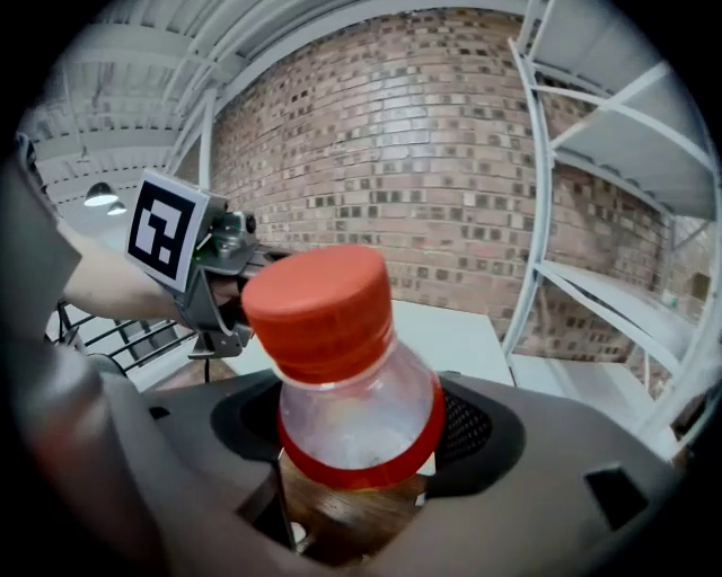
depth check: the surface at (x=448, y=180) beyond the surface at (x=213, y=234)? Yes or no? yes
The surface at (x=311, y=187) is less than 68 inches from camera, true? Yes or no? yes
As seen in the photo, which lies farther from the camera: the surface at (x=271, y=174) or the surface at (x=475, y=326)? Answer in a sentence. The surface at (x=271, y=174) is more distant.
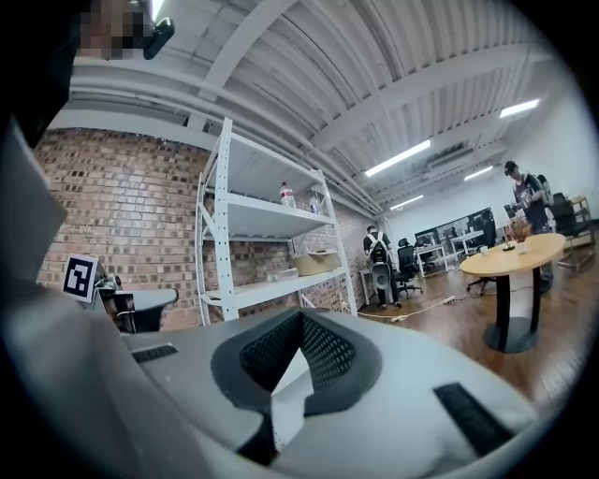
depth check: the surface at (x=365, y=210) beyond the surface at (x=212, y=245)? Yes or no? yes
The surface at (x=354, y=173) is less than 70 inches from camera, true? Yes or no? no
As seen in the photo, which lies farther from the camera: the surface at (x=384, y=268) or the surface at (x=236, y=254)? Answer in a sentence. The surface at (x=384, y=268) is more distant.
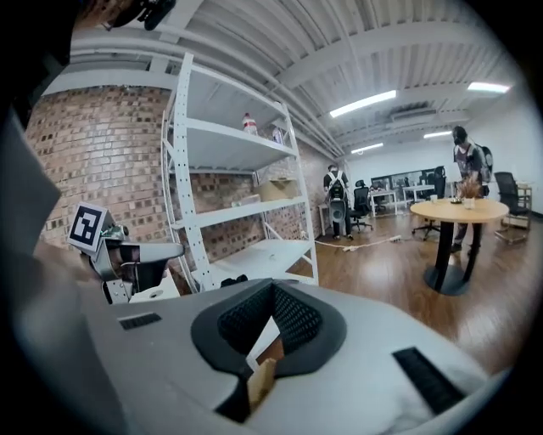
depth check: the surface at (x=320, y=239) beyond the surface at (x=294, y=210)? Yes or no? yes
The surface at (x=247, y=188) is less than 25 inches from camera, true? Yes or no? no
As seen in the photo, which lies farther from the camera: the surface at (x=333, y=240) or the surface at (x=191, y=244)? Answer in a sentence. The surface at (x=333, y=240) is more distant.
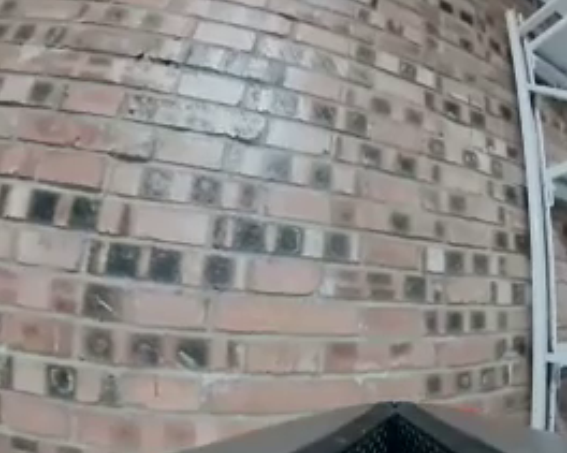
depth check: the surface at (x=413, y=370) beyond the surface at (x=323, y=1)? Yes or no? no
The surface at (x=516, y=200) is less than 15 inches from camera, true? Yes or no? no
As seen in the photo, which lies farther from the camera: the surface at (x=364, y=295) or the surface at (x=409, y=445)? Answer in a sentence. The surface at (x=364, y=295) is more distant.
